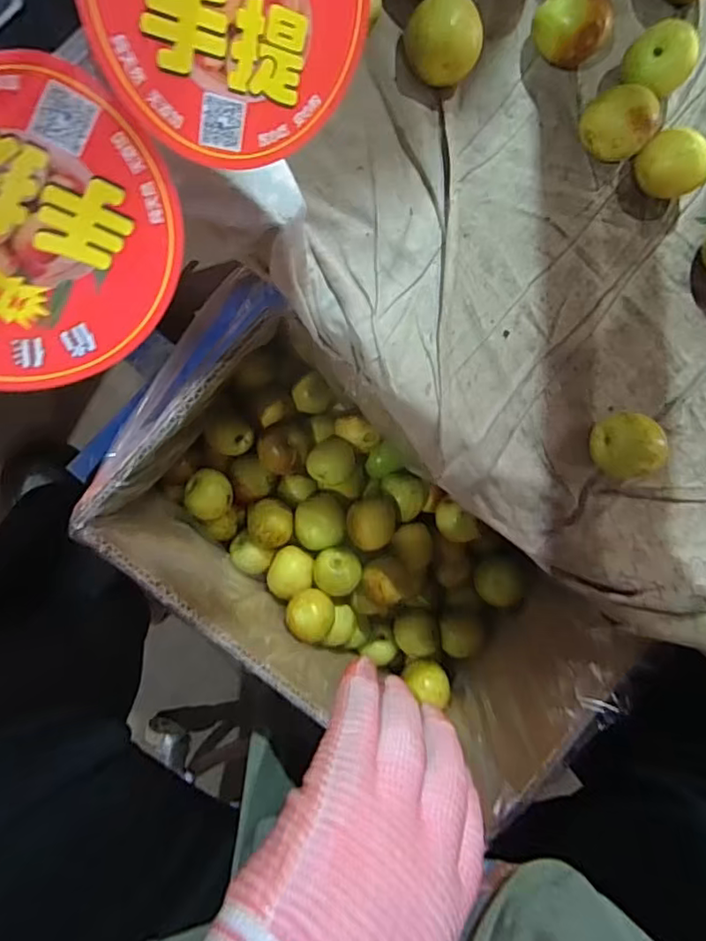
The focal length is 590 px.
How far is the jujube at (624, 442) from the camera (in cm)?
33.9
